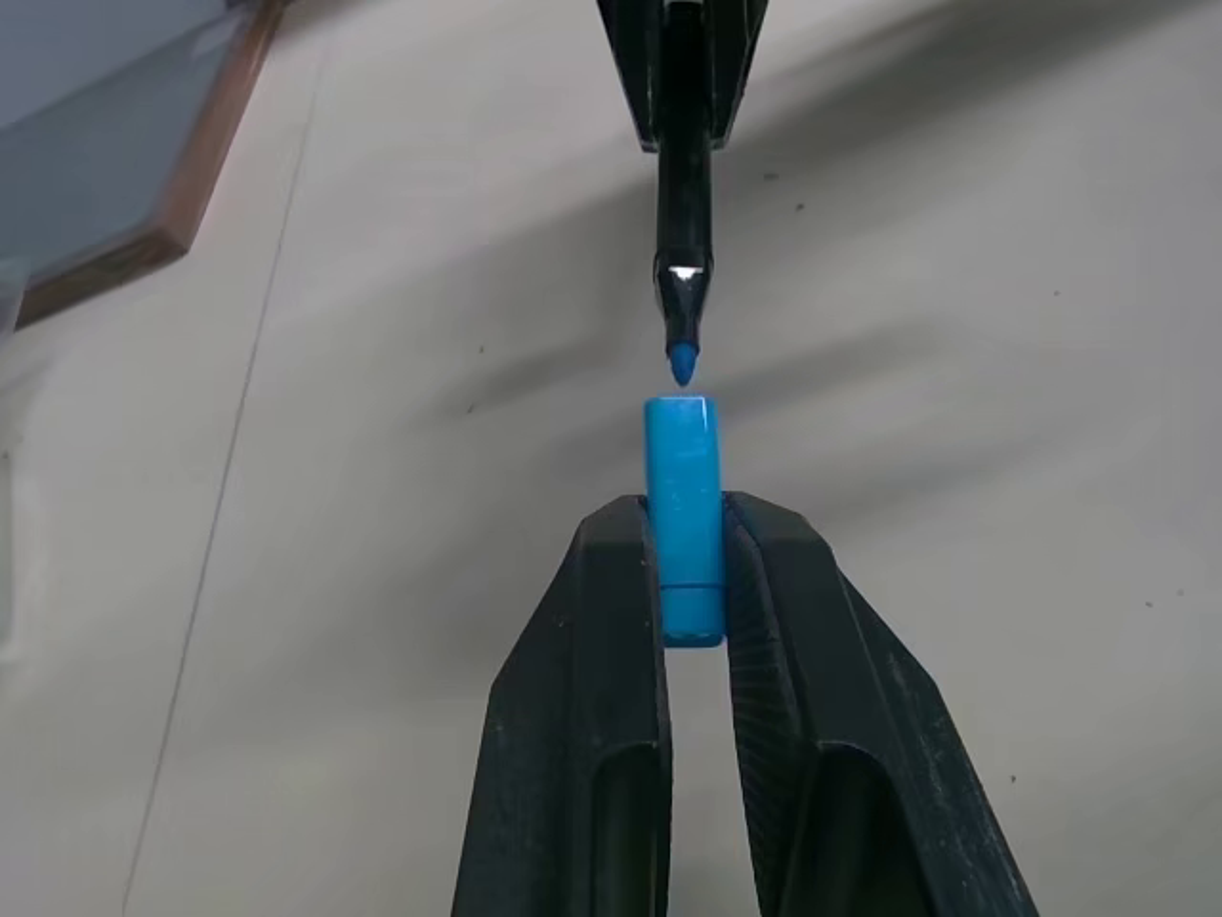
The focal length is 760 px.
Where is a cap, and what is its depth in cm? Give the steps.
Location: (680, 512)
Endpoints: (679, 398), (691, 646)
Span in the image = sqrt((691 - 679)**2 + (646 - 398)**2) = 248 px
True span ~ 3.2 cm
Depth = focal length * true span / span in the image = 760 * 3.2 / 248 = 9.8 cm
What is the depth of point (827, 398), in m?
0.184
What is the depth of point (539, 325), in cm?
24.0
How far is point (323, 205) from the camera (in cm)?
35.3
